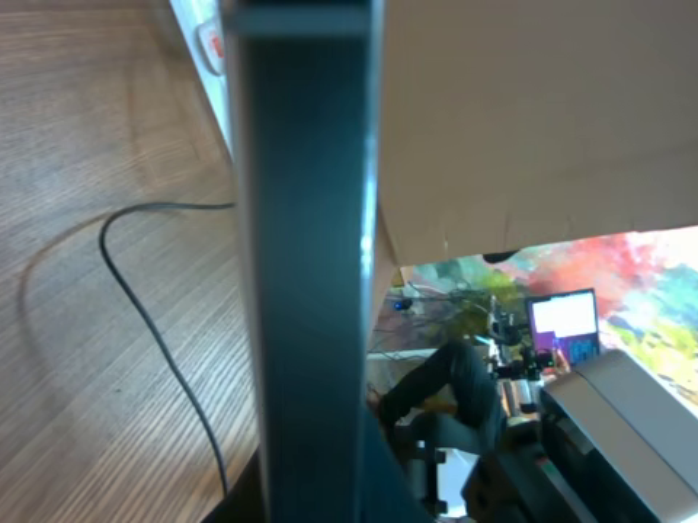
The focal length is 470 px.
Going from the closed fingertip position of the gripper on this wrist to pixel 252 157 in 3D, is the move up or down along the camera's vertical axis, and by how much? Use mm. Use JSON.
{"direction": "up", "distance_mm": 43}

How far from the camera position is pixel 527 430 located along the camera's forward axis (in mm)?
177

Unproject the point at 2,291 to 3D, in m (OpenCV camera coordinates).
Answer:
(-0.205, 0.018, 0.269)

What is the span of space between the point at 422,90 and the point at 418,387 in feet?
4.55

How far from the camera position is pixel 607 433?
0.362 ft

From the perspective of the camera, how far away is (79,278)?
0.32 m

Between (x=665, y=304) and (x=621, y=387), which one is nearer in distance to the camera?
(x=621, y=387)

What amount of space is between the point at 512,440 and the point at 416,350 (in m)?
2.28

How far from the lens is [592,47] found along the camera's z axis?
2.316 feet

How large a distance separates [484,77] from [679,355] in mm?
2156

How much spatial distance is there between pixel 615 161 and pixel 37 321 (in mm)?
820

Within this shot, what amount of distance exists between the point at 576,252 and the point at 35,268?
236.4 cm

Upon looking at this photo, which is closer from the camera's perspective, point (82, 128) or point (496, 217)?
point (82, 128)

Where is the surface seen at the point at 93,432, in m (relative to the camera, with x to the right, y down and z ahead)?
(-0.175, 0.117, 0.314)

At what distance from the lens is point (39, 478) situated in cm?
27.7

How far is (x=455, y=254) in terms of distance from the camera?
96.0 cm

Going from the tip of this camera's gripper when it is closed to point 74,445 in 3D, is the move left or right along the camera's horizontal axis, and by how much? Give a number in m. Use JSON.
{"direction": "left", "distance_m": 0.175}

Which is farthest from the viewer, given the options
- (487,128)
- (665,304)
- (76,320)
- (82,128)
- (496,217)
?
(665,304)

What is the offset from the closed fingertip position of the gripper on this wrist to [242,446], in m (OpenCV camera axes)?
(-0.101, 0.149, 0.365)

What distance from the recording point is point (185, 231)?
1.379 ft

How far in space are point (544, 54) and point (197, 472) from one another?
732mm

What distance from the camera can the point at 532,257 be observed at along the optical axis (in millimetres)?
2371

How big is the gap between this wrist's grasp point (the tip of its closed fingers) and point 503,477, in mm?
102

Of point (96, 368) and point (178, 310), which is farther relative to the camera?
point (178, 310)

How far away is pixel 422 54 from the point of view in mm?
771

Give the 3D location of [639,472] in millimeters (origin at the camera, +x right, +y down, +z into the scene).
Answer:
(63, 46, 103)

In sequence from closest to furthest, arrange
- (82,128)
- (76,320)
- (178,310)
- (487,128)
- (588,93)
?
1. (76,320)
2. (82,128)
3. (178,310)
4. (588,93)
5. (487,128)
